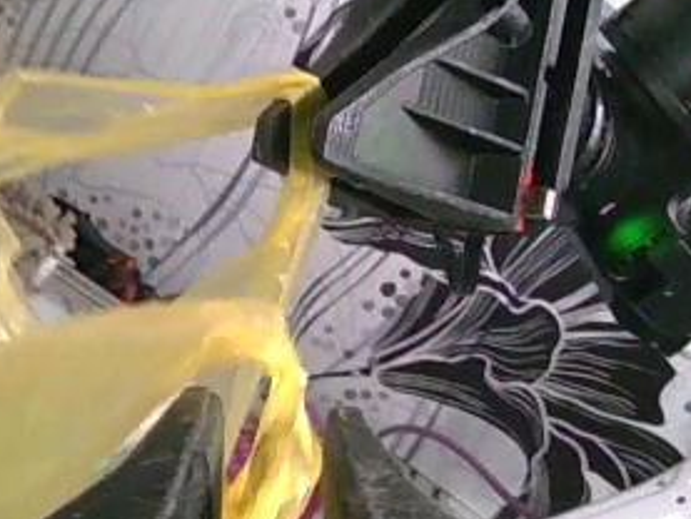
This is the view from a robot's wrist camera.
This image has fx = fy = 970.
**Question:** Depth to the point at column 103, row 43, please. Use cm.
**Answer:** 90.1

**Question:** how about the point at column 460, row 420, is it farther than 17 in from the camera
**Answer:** Yes.

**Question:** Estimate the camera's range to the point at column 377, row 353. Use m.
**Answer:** 0.944

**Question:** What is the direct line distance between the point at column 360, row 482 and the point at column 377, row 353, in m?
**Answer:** 0.840

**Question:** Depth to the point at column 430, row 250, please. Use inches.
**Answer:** 35.1

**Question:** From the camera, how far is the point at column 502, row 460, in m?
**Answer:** 0.950

